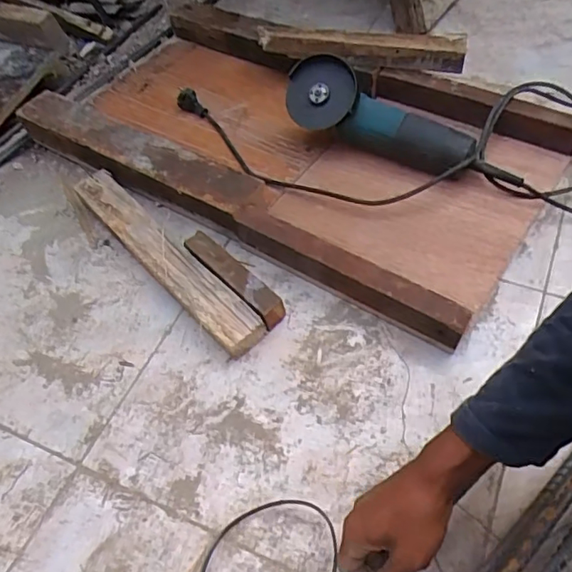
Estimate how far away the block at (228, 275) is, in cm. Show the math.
Edge pixels: (194, 234), (281, 321)
True size ≈ 15.2 cm
Size in the image = √((281 − 194)² + (321 − 234)²) = 123 px
Focal length ≈ 550 px
Distance = focal length × true size / size in the image = 550 × 15.2 / 123 = 68.0 cm
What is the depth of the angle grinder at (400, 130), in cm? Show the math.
Edge pixels: (285, 91), (522, 179)
True size ≈ 35.1 cm
Size in the image = √((522 − 285)² + (179 − 91)²) = 253 px
Distance = focal length × true size / size in the image = 550 × 35.1 / 253 = 76.3 cm
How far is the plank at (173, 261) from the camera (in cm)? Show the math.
Edge pixels: (86, 178), (254, 346)
True size ≈ 30.8 cm
Size in the image = √((254 − 86)² + (346 − 178)²) = 238 px
Distance = focal length × true size / size in the image = 550 × 30.8 / 238 = 71.2 cm
